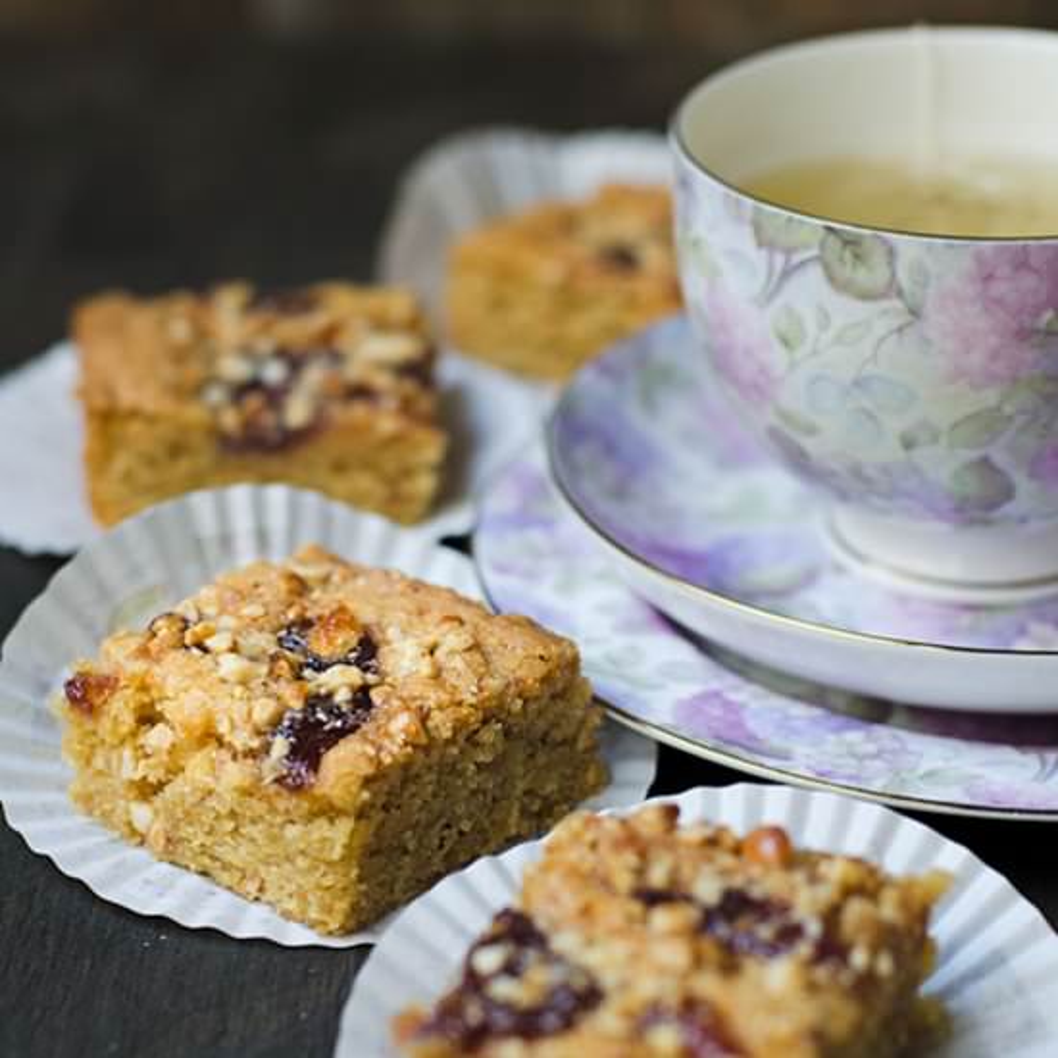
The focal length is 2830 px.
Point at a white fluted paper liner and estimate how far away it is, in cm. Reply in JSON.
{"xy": [499, 187], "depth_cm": 57.8}
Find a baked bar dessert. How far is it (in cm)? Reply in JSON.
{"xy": [329, 733], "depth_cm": 35.0}
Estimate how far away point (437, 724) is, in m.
0.351
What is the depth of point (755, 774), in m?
0.364
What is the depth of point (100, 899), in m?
0.356
